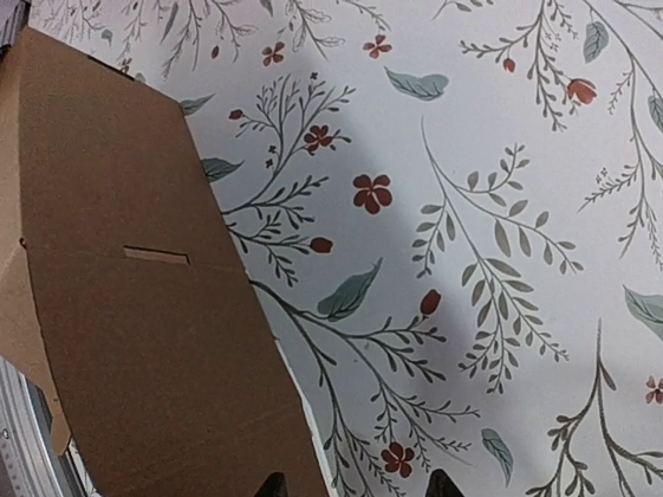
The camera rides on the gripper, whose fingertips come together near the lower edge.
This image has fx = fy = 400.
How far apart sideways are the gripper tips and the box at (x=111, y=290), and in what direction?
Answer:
Roughly 6.9 centimetres left.
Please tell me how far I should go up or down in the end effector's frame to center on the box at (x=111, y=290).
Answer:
It's 4.3 centimetres up in the gripper's frame.
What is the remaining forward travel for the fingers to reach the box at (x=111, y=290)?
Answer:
Around 2.8 centimetres to go.
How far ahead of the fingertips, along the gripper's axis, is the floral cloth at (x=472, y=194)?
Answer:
I'd say 7.8 centimetres.
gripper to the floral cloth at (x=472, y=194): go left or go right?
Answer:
Right, as far as I can tell.
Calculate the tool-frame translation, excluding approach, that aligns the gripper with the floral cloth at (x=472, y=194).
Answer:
Go 4.3 centimetres right and 5.7 centimetres up.
